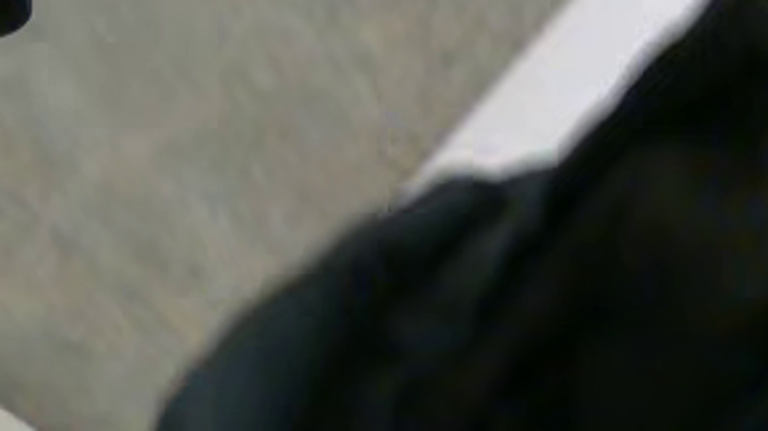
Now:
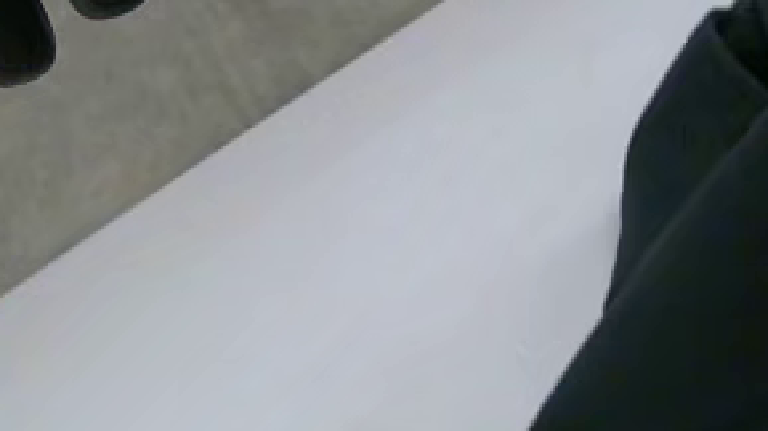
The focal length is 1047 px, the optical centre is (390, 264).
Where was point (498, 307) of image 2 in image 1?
out of view
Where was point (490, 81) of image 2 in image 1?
out of view
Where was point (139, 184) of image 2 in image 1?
out of view
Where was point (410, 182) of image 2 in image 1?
out of view
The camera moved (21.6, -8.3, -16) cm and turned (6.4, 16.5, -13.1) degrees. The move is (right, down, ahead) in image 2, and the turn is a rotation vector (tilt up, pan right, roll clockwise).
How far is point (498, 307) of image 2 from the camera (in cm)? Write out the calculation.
In image 1: out of view, so can't triangulate
Depth by eye ~ 41.2 cm
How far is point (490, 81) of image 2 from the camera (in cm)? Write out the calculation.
In image 1: out of view, so can't triangulate
Depth by eye ~ 62.1 cm
